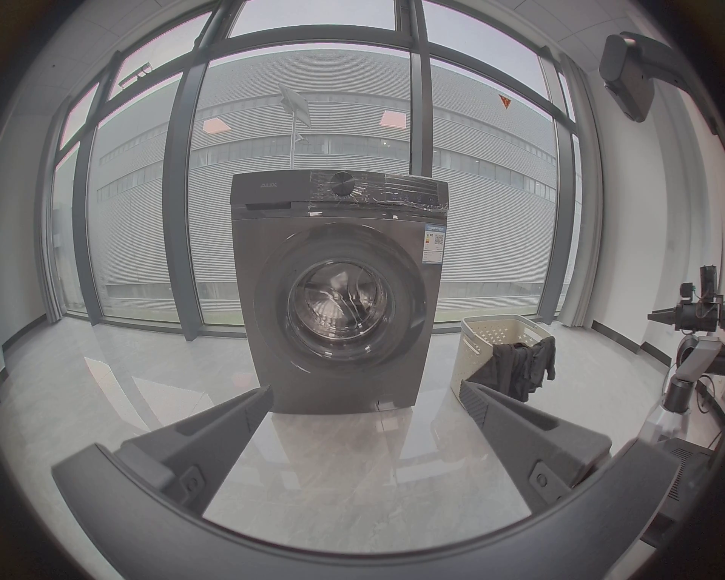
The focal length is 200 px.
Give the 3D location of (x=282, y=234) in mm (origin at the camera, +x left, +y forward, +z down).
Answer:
(198, 460, -139)

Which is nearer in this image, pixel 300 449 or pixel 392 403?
pixel 300 449

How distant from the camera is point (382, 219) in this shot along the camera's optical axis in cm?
47.6

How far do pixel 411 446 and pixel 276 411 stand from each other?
51.1 cm

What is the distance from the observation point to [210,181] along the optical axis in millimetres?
912

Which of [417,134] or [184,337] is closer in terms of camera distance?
[417,134]

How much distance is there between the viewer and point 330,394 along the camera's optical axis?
0.635 metres

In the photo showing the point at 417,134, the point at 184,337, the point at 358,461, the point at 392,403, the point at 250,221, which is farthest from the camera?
the point at 184,337

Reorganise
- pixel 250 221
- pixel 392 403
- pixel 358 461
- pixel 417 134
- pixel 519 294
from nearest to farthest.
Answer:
pixel 250 221 < pixel 358 461 < pixel 392 403 < pixel 417 134 < pixel 519 294

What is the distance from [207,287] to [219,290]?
9.4 cm

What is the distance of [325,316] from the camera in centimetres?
58.8

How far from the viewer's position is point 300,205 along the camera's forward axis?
44.0 centimetres

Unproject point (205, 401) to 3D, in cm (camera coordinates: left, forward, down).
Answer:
(67.8, 63.6, 48.3)

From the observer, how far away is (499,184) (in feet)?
3.633

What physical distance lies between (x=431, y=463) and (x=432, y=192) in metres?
0.825

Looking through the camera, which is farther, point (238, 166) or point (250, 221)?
point (238, 166)

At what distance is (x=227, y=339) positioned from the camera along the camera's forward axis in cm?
112.5

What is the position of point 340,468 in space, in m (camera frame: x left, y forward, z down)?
(0.068, 0.480, 0.556)

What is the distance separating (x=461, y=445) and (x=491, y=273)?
120.8 centimetres

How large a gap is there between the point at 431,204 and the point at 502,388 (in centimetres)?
62.1

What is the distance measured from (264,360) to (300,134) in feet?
3.802

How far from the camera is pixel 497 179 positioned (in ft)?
3.598

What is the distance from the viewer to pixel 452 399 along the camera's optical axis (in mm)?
752
